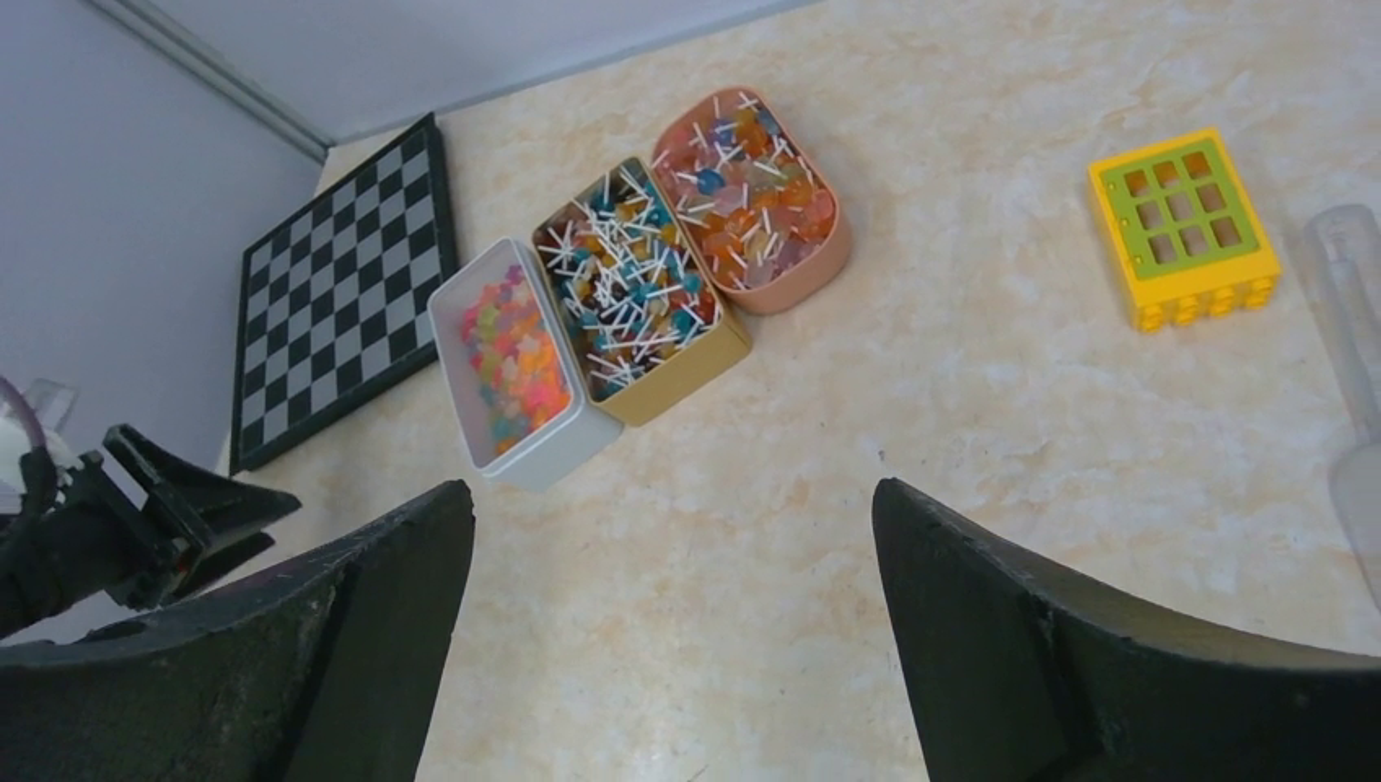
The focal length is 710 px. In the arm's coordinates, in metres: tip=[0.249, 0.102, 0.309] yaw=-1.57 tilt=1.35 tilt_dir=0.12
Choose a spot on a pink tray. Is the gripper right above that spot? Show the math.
Pink tray: at (805, 285)
Where the gripper would land: (926, 643)
Offset right in the image ≈ -0.043 m
Offset up in the image ≈ 0.232 m
Image right, in the arm's axes = (cos(yaw), sin(yaw)) = (cos(-1.57), sin(-1.57)) = (0.001, -1.000)
Image up, in the arm's axes = (-sin(yaw), cos(yaw)) = (1.000, 0.001)
Move = offset right × image right + offset up × image up = -0.043 × (0.001, -1.000) + 0.232 × (1.000, 0.001) = (0.232, 0.043) m
New position = tip + move = (0.249, 0.102) + (0.232, 0.043) = (0.481, 0.145) m
Length of the move = √(0.232² + 0.043²) = 0.236 m
Lined up (within 0.02 m)? 0.236 ≥ 0.02, so no
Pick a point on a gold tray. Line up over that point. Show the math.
Gold tray: at (717, 360)
Where the gripper would land: (926, 643)
Offset right in the image ≈ -0.112 m
Offset up in the image ≈ 0.193 m
Image right, in the arm's axes = (cos(yaw), sin(yaw)) = (cos(-1.57), sin(-1.57)) = (0.001, -1.000)
Image up, in the arm's axes = (-sin(yaw), cos(yaw)) = (1.000, 0.001)
Move = offset right × image right + offset up × image up = -0.112 × (0.001, -1.000) + 0.193 × (1.000, 0.001) = (0.193, 0.112) m
New position = tip + move = (0.249, 0.102) + (0.193, 0.112) = (0.442, 0.214) m
Length of the move = √(0.193² + 0.112²) = 0.223 m
Lined up already (within 0.02 m)? 0.223 ≥ 0.02, so no
